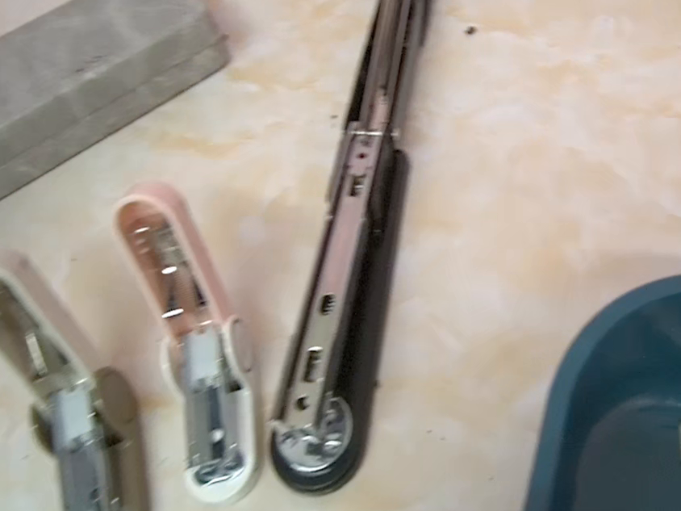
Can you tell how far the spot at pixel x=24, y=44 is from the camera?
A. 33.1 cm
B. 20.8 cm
A
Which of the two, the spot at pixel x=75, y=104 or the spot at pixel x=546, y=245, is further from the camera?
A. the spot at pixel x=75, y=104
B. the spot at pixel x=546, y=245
A
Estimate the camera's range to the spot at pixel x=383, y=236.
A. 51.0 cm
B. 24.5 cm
B
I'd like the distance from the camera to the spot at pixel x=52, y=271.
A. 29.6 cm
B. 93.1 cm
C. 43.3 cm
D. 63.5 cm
A
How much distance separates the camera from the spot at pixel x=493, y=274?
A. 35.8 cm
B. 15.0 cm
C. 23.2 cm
C
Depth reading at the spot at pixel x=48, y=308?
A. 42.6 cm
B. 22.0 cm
B
